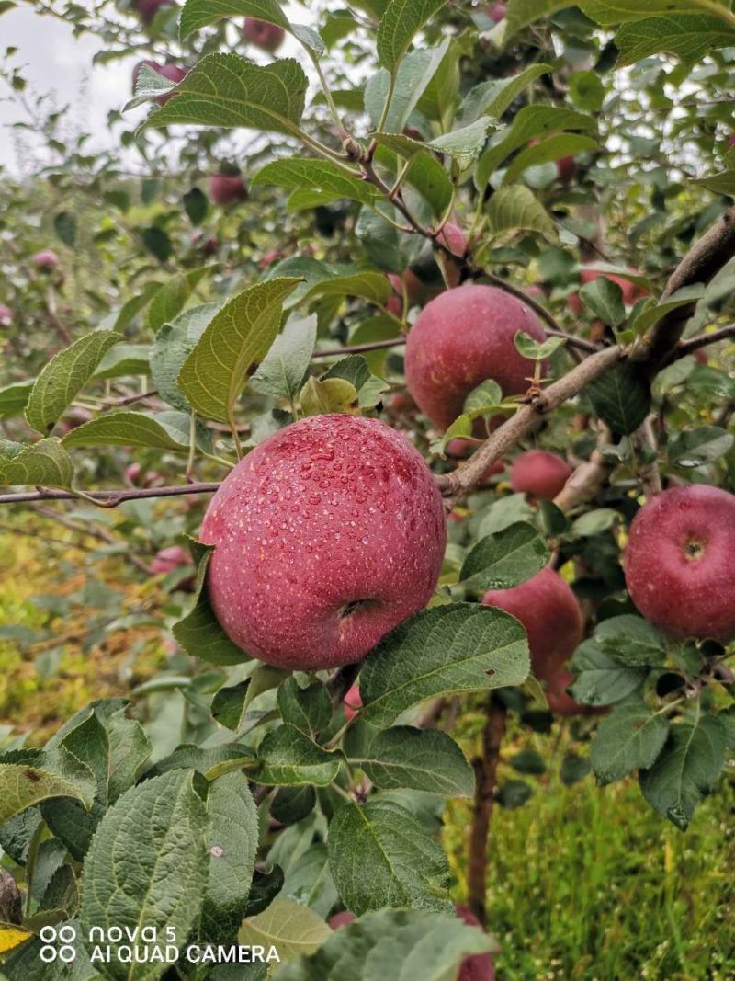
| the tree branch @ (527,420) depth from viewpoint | 42.9 cm |
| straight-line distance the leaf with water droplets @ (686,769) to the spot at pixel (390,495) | 20.9 cm |
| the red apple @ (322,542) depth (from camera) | 34.8 cm |
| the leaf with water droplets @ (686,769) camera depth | 45.8 cm |
